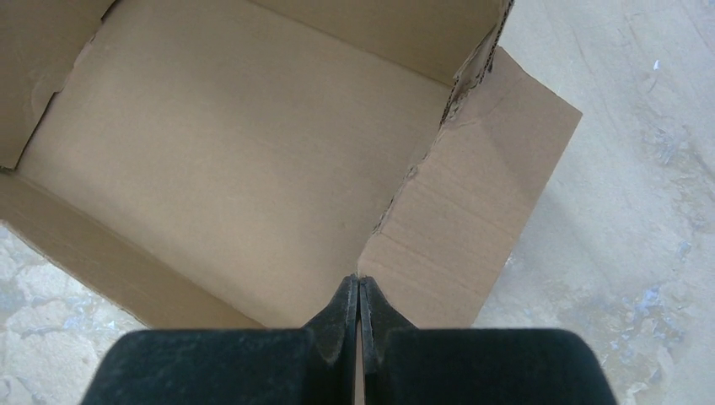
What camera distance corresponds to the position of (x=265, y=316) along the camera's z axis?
22.5 cm

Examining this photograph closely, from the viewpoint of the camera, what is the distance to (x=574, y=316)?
252 mm

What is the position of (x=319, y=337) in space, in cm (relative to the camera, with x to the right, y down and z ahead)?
(-1.0, 2.9, 8.0)

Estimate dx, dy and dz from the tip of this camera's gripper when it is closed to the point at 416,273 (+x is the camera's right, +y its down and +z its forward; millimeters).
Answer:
(24, 2, 9)

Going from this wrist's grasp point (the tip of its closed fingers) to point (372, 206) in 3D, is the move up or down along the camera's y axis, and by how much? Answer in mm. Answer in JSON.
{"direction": "up", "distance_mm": 27}

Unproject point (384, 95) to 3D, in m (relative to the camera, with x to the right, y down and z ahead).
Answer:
(0.013, -0.072, 0.235)

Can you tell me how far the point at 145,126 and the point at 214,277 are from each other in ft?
0.36

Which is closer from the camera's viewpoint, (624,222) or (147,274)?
(147,274)

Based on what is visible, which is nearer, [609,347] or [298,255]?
[298,255]

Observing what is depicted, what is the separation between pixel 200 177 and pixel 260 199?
0.04 metres

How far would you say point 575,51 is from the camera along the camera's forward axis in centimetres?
26.9

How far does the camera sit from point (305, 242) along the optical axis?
0.741 feet

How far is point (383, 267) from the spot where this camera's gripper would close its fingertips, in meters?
0.01

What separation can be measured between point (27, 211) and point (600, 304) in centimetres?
37.8

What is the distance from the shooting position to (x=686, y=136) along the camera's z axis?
267mm

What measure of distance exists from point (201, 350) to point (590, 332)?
0.29 metres

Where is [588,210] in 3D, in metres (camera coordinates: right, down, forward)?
(0.159, 0.002, 0.259)

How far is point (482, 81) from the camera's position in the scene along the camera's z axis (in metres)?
0.17

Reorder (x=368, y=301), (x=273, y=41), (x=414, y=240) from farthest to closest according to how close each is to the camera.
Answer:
(x=273, y=41), (x=414, y=240), (x=368, y=301)

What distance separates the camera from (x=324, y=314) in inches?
3.90

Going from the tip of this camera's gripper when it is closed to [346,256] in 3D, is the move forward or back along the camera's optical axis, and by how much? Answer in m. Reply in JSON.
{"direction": "forward", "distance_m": 0.076}

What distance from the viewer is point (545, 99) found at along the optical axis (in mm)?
170

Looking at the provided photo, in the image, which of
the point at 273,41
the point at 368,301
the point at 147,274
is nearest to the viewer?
the point at 368,301

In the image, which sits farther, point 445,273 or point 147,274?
point 147,274

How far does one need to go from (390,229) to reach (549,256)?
0.513ft

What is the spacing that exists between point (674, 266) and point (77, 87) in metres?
0.44

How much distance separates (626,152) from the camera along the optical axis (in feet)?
0.87
